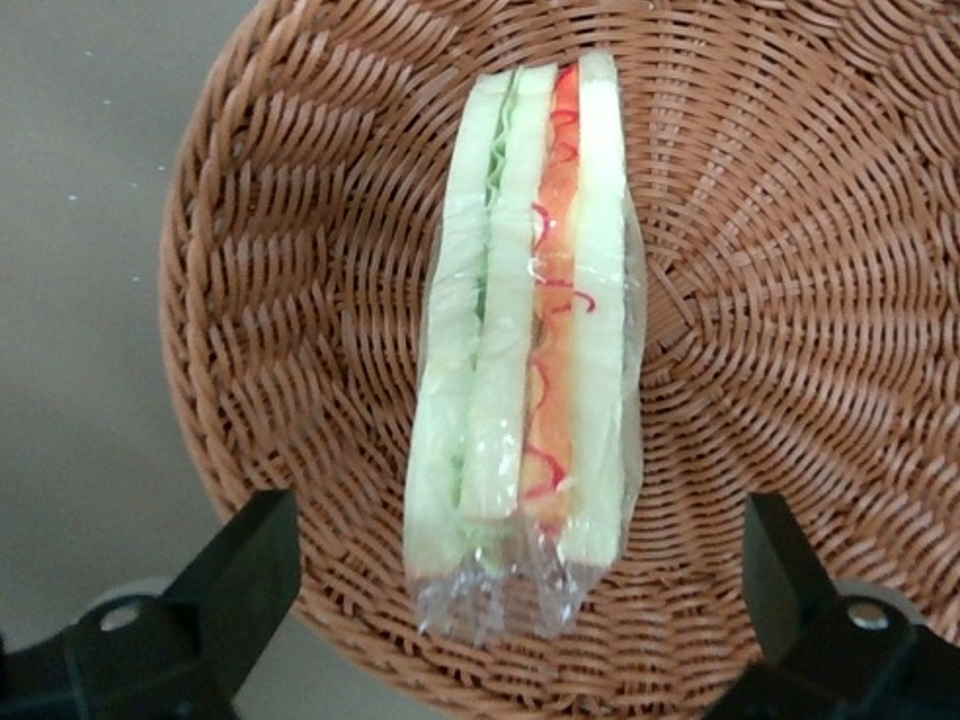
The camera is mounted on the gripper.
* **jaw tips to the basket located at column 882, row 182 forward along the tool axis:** 0.10 meters
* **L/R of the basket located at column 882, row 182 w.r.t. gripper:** right
